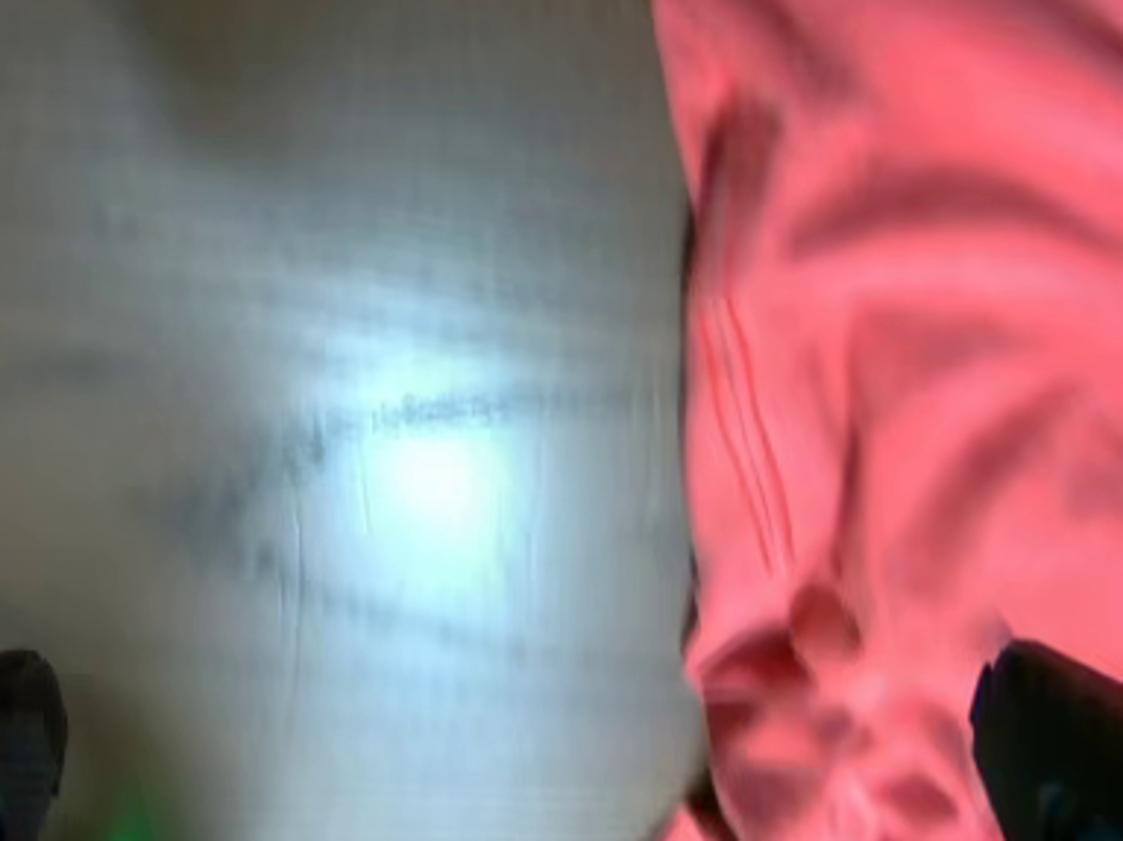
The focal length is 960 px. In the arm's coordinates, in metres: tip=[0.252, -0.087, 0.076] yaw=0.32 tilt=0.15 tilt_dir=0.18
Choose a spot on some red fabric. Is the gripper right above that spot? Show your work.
Red fabric: pixel (1057, 54)
Spot straight below the gripper: (443, 320)
Error right in the picture ≈ 0.107 m
Error up in the picture ≈ 0.047 m
Picture right, in the arm's axes = (cos(yaw), sin(yaw)) = (cos(0.32), sin(0.32)) = (0.949, 0.315)
Picture up, in the arm's axes = (-sin(yaw), cos(yaw)) = (-0.315, 0.949)
Move = error right × picture right + error up × picture up = 0.107 × (0.949, 0.315) + 0.047 × (-0.315, 0.949) = (0.087, 0.078) m
Target = tip + move = (0.252, -0.087) + (0.087, 0.078) = (0.339, -0.009) m
Length of the move = √(0.087² + 0.078²) = 0.117 m
Lined up (within 0.02 m)? 0.117 ≥ 0.02, so no
